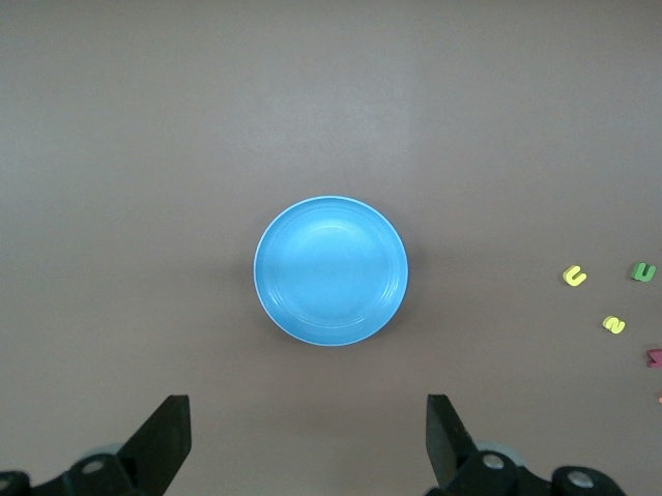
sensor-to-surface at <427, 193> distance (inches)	20.6
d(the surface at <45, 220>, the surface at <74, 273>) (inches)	3.2
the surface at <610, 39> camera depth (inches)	19.3
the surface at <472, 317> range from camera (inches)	21.6
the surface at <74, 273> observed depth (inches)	21.6
